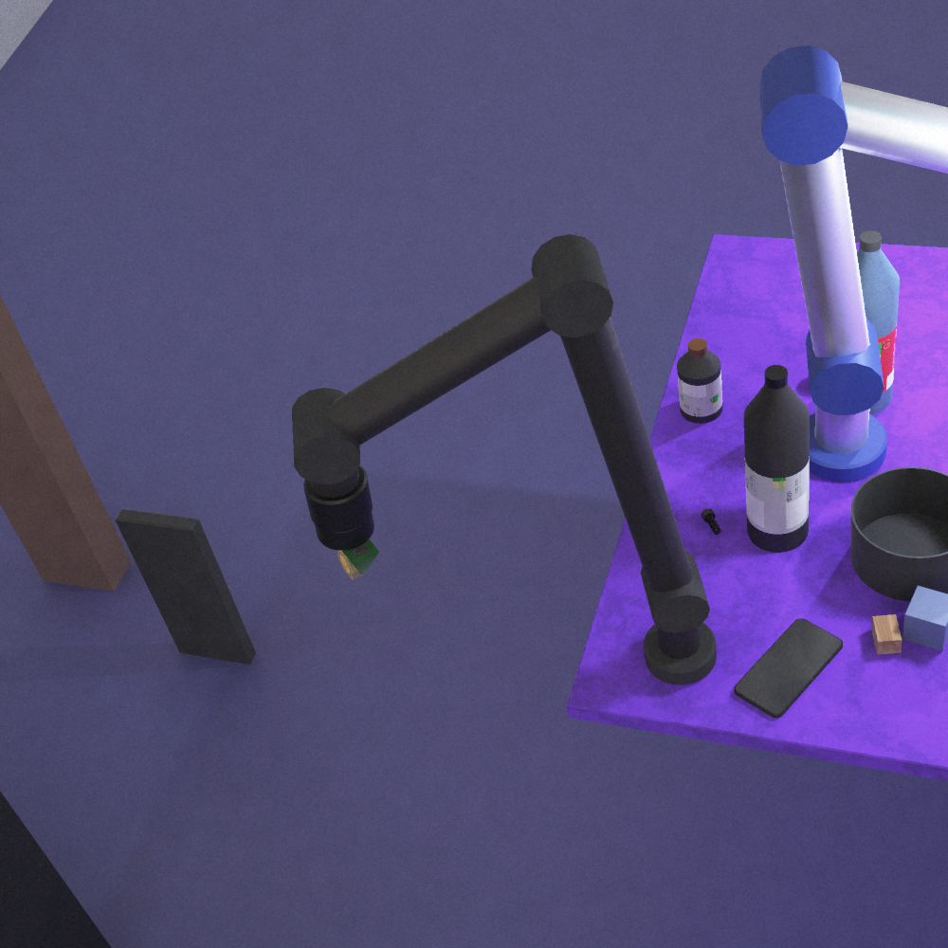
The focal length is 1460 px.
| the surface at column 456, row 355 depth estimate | 1.6 m |
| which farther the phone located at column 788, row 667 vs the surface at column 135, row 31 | The surface at column 135, row 31 |
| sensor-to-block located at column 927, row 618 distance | 1.9 m |
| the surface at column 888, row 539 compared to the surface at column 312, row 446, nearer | The surface at column 312, row 446 |
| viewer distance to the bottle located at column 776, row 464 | 2.0 m |
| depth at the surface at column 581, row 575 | 3.3 m |
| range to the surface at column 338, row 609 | 3.4 m |
